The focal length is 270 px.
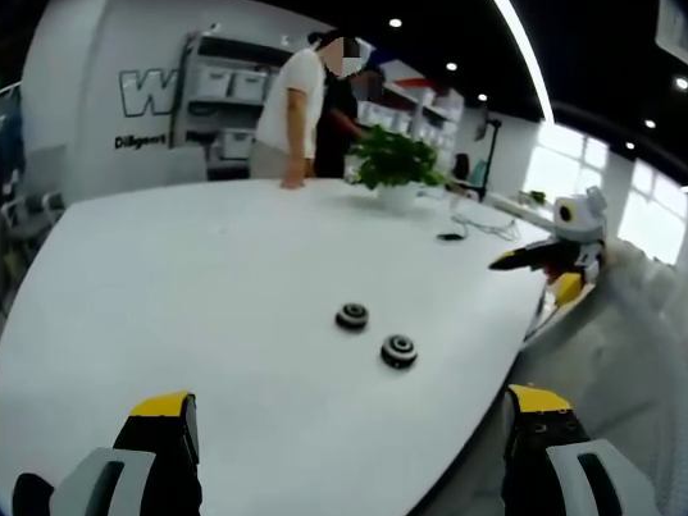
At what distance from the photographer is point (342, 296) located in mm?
411

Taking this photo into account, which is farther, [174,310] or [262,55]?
[262,55]

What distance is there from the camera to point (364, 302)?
406mm

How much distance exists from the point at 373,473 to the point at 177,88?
282.6cm

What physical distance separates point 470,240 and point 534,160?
4.62 metres

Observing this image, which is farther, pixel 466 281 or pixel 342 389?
pixel 466 281

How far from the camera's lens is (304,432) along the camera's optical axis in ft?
0.66

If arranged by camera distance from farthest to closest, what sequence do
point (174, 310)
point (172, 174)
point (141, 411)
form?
point (172, 174), point (174, 310), point (141, 411)

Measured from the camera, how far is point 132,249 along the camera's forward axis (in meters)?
0.42

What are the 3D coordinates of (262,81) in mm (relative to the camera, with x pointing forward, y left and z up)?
(1836, 680, 1473)

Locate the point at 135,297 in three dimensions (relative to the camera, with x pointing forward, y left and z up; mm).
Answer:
(303, 301, -54)

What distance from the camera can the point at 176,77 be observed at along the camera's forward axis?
67.88 inches

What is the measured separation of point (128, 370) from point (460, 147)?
5.61 m

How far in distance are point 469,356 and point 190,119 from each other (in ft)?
9.11

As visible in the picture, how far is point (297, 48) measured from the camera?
1862 mm

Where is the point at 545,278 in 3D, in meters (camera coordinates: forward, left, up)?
(0.657, -0.609, -0.056)

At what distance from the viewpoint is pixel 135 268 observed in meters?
0.37

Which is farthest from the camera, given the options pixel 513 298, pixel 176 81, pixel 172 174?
pixel 176 81

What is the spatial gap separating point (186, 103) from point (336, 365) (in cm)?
212.3

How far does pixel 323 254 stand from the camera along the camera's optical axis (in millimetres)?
540

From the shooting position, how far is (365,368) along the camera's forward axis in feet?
0.93

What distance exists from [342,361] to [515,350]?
0.891ft
